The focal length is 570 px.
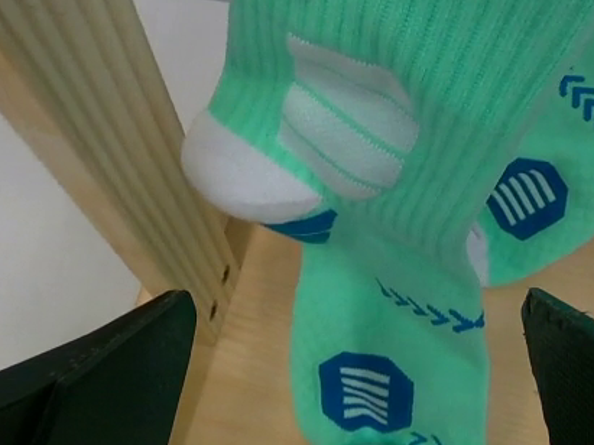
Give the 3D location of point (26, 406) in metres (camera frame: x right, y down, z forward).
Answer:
(-0.037, 0.026, 0.081)

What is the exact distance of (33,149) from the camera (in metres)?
0.157

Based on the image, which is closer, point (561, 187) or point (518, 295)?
point (561, 187)

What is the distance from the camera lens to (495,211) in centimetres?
31.5

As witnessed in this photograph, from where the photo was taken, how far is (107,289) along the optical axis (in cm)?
34.1

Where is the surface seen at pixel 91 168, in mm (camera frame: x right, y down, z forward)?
(-56, -15, 162)

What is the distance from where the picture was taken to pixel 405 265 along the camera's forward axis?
0.631 ft

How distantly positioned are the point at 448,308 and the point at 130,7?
14.1cm

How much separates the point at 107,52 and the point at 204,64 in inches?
10.84

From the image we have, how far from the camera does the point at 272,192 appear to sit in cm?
17.3

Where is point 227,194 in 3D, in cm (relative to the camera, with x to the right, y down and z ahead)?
(-2.1, -0.9, 17.7)

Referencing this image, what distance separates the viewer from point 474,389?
222mm

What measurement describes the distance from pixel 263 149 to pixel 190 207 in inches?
3.12

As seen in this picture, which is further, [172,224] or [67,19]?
[172,224]

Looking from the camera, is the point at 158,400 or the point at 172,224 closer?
the point at 158,400

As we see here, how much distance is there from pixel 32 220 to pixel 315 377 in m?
0.219

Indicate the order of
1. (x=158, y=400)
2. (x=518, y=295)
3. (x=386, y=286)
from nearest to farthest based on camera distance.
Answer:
(x=158, y=400)
(x=386, y=286)
(x=518, y=295)

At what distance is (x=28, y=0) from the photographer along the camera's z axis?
0.124m

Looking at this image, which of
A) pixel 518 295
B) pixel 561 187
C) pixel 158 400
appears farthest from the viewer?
pixel 518 295

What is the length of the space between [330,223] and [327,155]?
0.041 m

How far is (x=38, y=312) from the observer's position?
13.31 inches

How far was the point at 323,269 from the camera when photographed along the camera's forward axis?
23.5 cm

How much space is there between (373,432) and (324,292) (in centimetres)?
7.3
